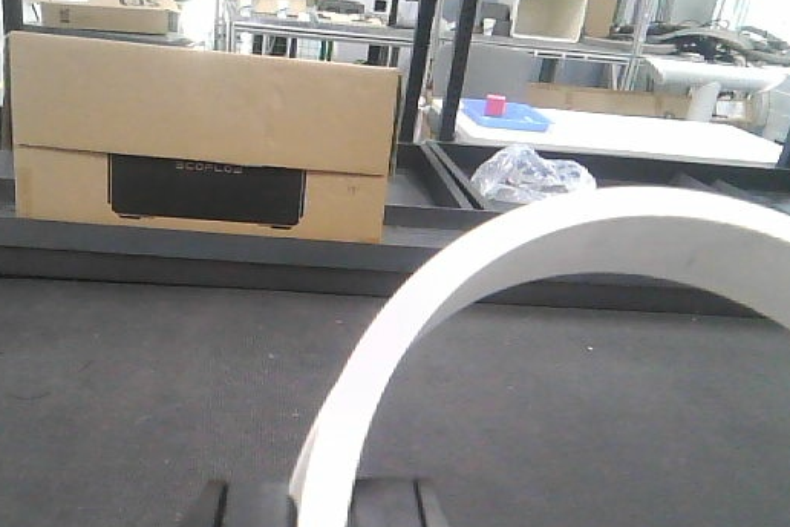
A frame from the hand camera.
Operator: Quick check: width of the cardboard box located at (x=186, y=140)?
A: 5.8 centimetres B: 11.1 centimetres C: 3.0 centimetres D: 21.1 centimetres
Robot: D
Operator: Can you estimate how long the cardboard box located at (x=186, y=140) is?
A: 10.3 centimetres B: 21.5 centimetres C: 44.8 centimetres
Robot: C
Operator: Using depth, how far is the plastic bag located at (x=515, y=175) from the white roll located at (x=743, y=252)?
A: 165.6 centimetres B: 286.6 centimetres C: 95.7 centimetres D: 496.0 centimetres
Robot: A
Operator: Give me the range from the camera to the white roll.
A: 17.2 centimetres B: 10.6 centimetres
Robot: A
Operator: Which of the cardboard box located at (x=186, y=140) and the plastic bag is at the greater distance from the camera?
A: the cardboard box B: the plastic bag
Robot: B
